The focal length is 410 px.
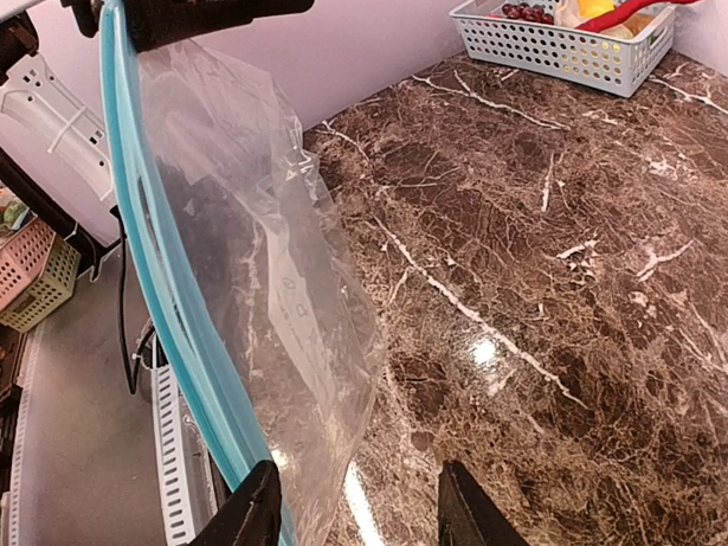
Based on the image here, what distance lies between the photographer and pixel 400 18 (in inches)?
22.45

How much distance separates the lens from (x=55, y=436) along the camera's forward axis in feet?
1.397

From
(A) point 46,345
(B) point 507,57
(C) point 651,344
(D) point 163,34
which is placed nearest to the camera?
(D) point 163,34

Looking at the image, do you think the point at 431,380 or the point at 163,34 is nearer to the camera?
the point at 163,34

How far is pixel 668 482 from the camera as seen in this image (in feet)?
0.614

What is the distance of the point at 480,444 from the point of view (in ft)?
0.845

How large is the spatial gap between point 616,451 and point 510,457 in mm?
74

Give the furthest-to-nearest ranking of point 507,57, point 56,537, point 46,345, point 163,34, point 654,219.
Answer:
point 46,345
point 507,57
point 56,537
point 654,219
point 163,34

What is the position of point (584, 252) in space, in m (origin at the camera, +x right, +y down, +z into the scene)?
(0.187, -0.017, 0.310)

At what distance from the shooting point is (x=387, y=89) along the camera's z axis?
1.946ft

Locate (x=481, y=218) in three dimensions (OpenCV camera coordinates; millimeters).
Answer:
(112, -52, 374)

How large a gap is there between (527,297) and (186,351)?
0.287 meters

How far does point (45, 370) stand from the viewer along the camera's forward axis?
0.526 meters

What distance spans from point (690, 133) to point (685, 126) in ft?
0.045

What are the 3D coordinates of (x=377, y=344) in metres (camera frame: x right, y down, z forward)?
(0.011, 0.059, 0.337)

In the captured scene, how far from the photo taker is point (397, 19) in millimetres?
571

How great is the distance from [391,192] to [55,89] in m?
0.388

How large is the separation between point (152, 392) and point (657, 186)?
57.0 centimetres

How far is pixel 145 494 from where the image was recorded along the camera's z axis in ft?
1.067

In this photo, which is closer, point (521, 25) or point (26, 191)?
point (521, 25)

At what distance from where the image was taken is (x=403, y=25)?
1.908 ft

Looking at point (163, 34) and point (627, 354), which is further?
point (627, 354)

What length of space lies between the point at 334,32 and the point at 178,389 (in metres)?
0.546
